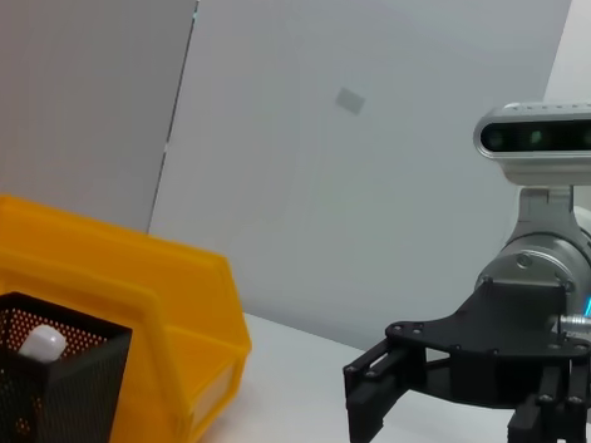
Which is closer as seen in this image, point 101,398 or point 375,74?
point 101,398

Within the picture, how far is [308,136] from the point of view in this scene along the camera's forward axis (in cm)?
87.0

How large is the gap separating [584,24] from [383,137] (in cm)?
184.3

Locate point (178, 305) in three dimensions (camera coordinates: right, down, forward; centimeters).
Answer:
(-8.5, 6.1, 56.2)

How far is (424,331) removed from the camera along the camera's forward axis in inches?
14.73

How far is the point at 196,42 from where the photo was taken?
2.916 ft

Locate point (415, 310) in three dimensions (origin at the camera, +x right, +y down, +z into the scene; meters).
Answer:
(0.137, 0.101, 0.863)

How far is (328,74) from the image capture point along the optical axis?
85.8cm

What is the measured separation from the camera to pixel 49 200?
70.9cm

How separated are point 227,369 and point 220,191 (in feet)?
1.33

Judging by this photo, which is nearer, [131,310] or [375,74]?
[131,310]

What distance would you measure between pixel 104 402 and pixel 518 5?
62.5 cm

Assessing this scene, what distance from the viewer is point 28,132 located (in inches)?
25.66

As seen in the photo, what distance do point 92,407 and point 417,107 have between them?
0.56 meters

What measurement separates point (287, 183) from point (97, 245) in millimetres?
346

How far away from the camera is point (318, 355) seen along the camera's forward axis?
2.578 feet

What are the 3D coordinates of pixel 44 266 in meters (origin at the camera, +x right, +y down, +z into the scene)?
(-0.140, 0.025, 0.436)

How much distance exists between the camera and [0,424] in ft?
1.10

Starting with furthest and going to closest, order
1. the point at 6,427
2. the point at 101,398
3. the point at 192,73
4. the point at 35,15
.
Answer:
the point at 192,73 > the point at 35,15 > the point at 101,398 > the point at 6,427

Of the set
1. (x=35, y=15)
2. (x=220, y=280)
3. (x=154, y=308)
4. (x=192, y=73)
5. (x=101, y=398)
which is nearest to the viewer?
(x=101, y=398)

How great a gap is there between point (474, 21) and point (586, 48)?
5.900ft

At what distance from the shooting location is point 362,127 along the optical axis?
855 millimetres

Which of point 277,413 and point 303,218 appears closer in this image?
point 277,413
